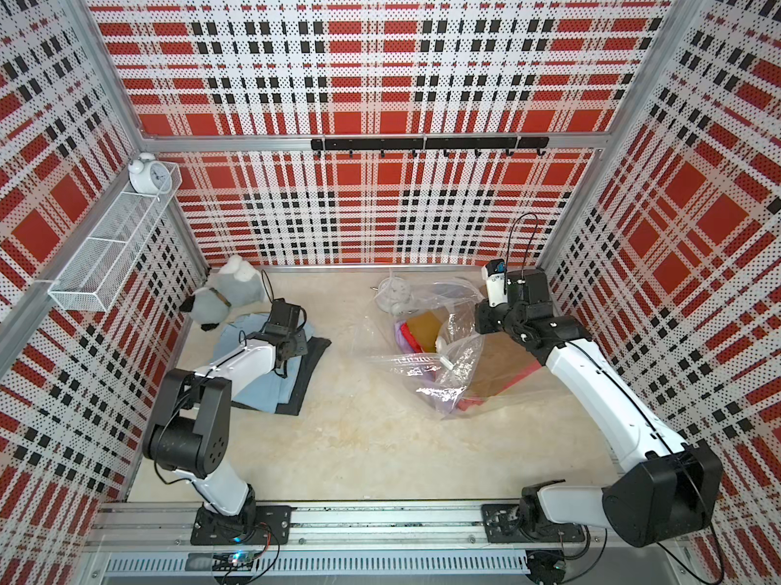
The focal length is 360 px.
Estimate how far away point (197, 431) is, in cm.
46.7
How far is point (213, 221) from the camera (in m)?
1.13
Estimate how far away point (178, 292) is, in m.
1.12
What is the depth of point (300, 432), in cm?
88.2
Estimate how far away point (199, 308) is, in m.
1.04
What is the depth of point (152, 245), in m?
1.00
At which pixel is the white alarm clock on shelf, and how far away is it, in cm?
(148, 175), 81.1 cm
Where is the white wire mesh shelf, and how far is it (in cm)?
(93, 280), 69.8 cm
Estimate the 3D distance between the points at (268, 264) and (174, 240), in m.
0.31
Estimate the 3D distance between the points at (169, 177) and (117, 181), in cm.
10.9
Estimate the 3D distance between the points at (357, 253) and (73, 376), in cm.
85.4
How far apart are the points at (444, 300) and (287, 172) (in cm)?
56.0
